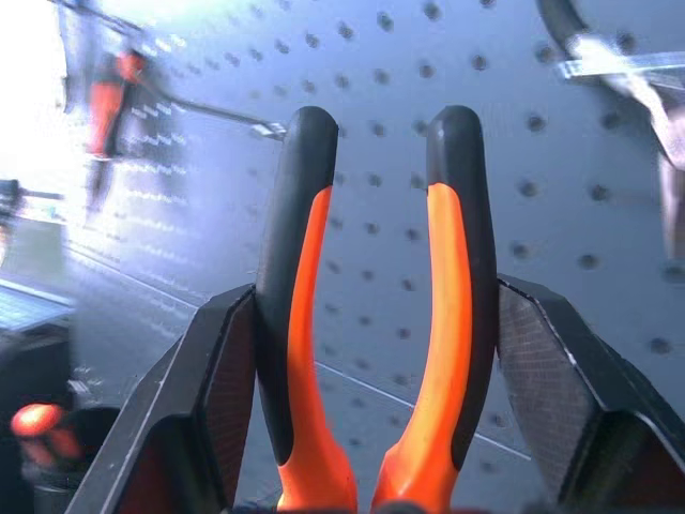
| the pliers at (451, 311) distance from lens | 8.7 centimeters |
| Euclidean the pliers at (451, 311)–point (583, 432) | 3.2 centimeters |
| lens-to-point (576, 273) distance | 15.4 centimeters |
| range to point (569, 145) | 14.9 centimeters |
| less depth (point (476, 35) vs point (283, 66)) | point (476, 35) |
| point (583, 432) depth from viewpoint | 6.3 centimeters |
| depth margin point (248, 196) over point (651, 46) | 13.4 centimeters |
